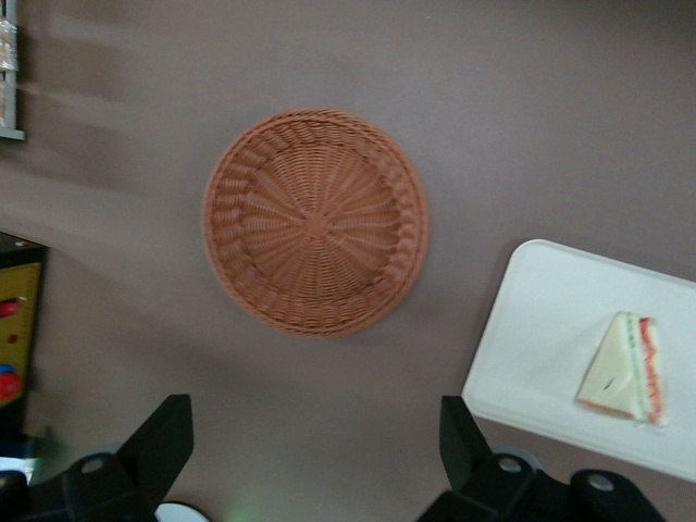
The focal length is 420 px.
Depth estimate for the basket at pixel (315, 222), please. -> 57.9 cm
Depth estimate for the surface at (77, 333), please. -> 66.0 cm
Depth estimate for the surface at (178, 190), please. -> 60.5 cm
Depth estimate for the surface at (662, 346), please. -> 57.0 cm
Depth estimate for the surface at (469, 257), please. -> 57.9 cm
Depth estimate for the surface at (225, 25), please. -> 56.0 cm
